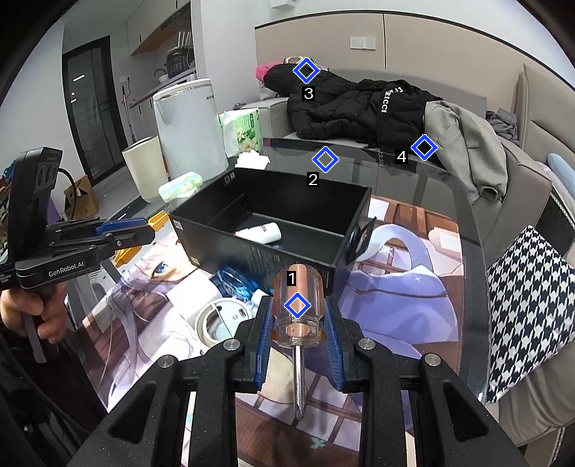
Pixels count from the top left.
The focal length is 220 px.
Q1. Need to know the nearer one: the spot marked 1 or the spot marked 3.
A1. spot marked 1

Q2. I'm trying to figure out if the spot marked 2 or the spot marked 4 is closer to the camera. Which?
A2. spot marked 2

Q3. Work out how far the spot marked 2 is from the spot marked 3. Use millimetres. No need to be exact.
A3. 887

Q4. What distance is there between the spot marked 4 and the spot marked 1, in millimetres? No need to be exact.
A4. 834

